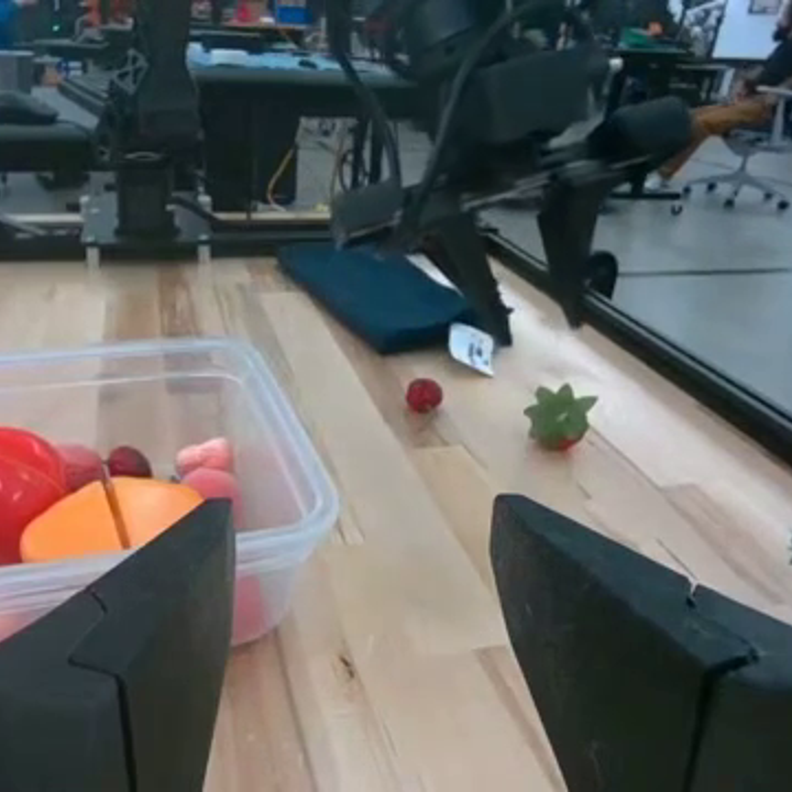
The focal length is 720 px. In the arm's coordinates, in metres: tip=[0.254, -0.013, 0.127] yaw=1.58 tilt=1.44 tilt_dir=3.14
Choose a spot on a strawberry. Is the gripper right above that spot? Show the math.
Strawberry: at (126, 458)
Going straight down, the gripper lands: below the image
Offset right in the image ≈ -0.086 m
Offset up in the image ≈ 0.215 m
Image right, in the arm's axes = (cos(yaw), sin(yaw)) = (cos(1.58), sin(1.58)) = (-0.009, 1.000)
Image up, in the arm's axes = (-sin(yaw), cos(yaw)) = (-1.000, -0.009)
Move = offset right · image right + offset up · image up = -0.086 · (-0.009, 1.000) + 0.215 · (-1.000, -0.009) = (-0.214, -0.088) m
Target = tip + move = (0.254, -0.013) + (-0.214, -0.088) = (0.040, -0.101) m
Distance to move = √((-0.214)² + (-0.088)²) = 0.231 m
Lined up (within 0.02 m)? 0.231 ≥ 0.02, so no
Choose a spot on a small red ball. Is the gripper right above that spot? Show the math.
Small red ball: at (423, 392)
Going straight down, the gripper lands: below the image
Offset right in the image ≈ 0.081 m
Offset up in the image ≈ 0.316 m
Image right, in the arm's axes = (cos(yaw), sin(yaw)) = (cos(1.58), sin(1.58)) = (-0.009, 1.000)
Image up, in the arm's axes = (-sin(yaw), cos(yaw)) = (-1.000, -0.009)
Move = offset right · image right + offset up · image up = 0.081 · (-0.009, 1.000) + 0.316 · (-1.000, -0.009) = (-0.317, 0.078) m
Target = tip + move = (0.254, -0.013) + (-0.317, 0.078) = (-0.063, 0.065) m
Distance to move = √((-0.317)² + 0.078²) = 0.326 m
Lined up (within 0.02 m)? 0.326 ≥ 0.02, so no
